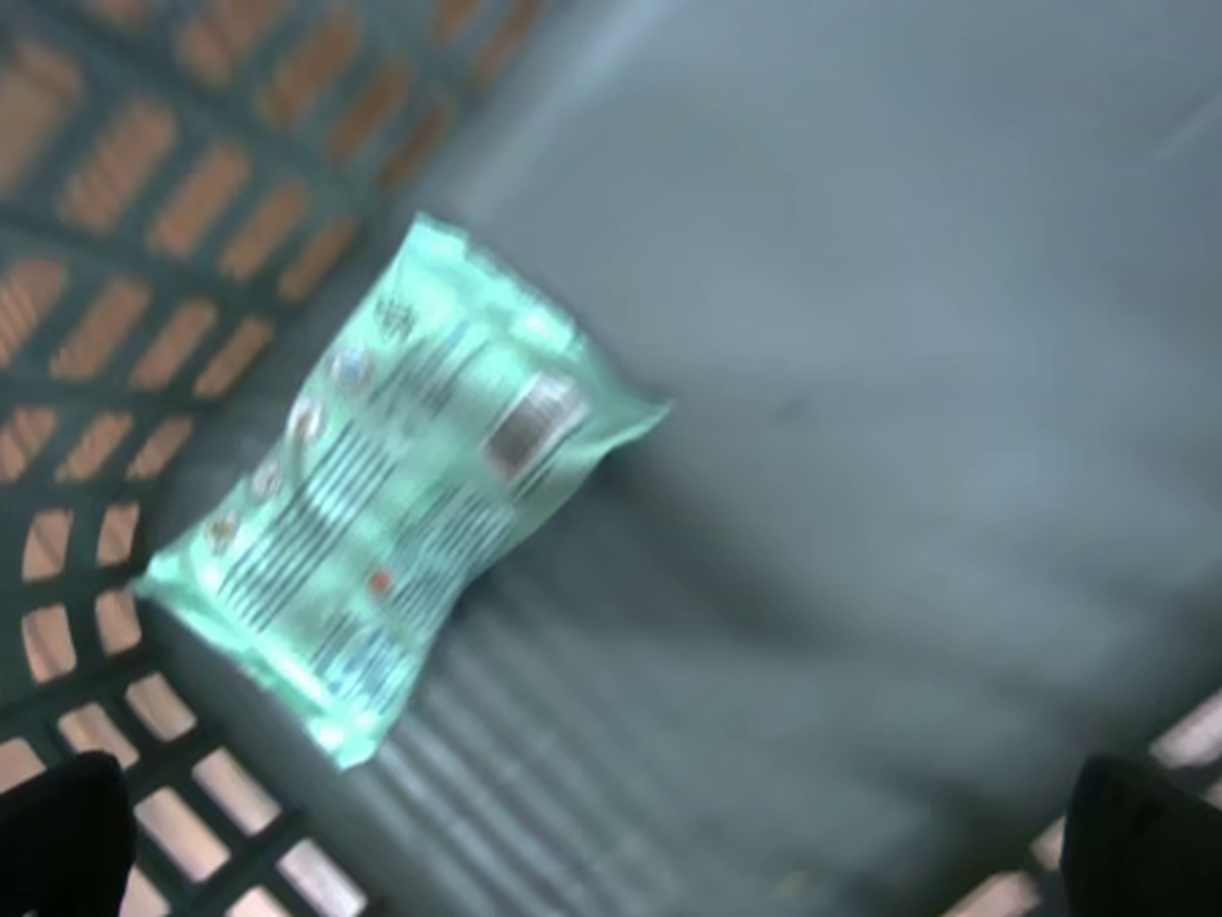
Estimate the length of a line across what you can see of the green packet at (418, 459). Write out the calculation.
Physical size ≈ 12.8 cm
Edges: (242, 667), (551, 305)
Size in the image = sqrt((551 - 242)^2 + (667 - 305)^2) = 476 px
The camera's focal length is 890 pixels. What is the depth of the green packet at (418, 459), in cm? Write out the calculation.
Depth = focal length * physical size / size in the image = 890 * 12.8 / 476 = 23.9 cm
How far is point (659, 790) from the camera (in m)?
0.252
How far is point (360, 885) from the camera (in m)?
0.255
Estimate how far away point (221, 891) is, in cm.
22.9
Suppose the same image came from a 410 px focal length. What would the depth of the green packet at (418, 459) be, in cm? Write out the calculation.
Depth = focal length * physical size / size in the image = 410 * 12.8 / 476 = 11.0 cm
